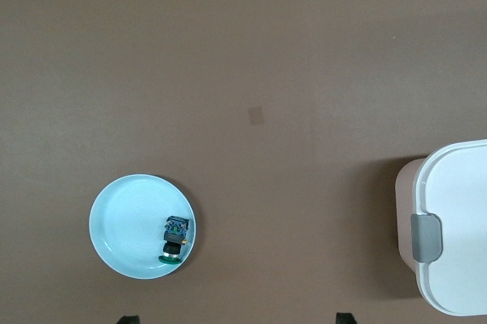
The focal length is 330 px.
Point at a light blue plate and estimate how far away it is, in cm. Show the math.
Position in the image: (132, 209)
Edges: (89, 226), (195, 226)
Size in pixels = 195 - 89 = 106 px
Physical size ≈ 18.4 cm
Depth = focal length × physical size / size in pixels = 330 × 18.4 / 106 = 57.3 cm
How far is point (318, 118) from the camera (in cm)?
56.4
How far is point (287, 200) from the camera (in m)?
0.581
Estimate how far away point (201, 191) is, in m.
0.579
